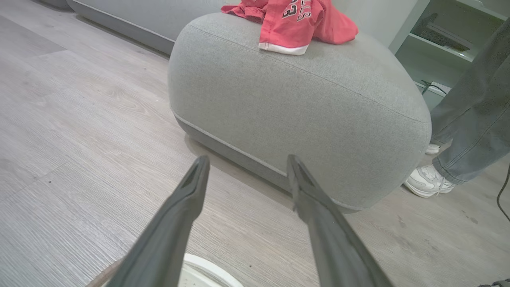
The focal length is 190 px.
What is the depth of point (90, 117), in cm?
61.2
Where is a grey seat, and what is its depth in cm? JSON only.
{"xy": [303, 108], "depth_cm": 36.2}
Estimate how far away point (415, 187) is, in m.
0.683
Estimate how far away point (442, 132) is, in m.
0.813
